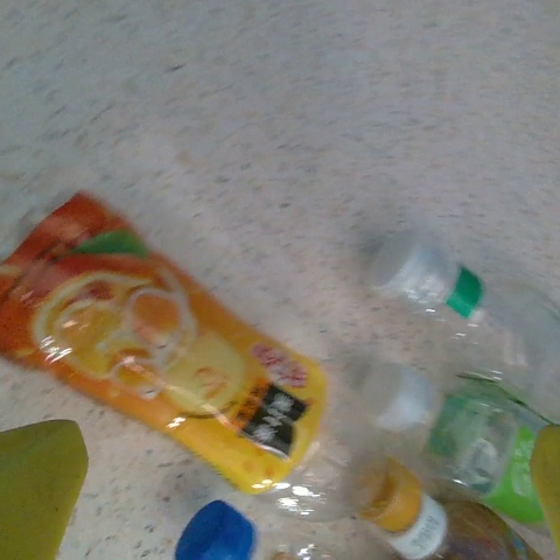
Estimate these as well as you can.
After releasing the green-labelled bottle at <488, 438>, which way in the camera image should the wrist move to get to the blue cap at <214, 534>, right or left? Answer: left
Was the camera aimed too far left to have the orange-labelled bottle at <161, 350> centred? Answer: no
Would the orange-labelled bottle at <161, 350> survive a crop that discards the left half of the image? Answer: no
If the camera's view of one object were obstructed by the other after lining them up, which would be doing the obstructing, the green-labelled bottle at <488, 438> or the orange-labelled bottle at <161, 350>? Answer: the orange-labelled bottle
Which side of the green-labelled bottle at <488, 438>, right or left, should a spoon go if it must sit between the green-labelled bottle at <488, 438> and the blue cap at <214, 534> in the picture? Answer: left
Which direction should the green-labelled bottle at <488, 438> be pushed, away from the camera or toward the camera, so it ends up the same distance from the lens as the orange-labelled bottle at <161, 350>? Answer: toward the camera
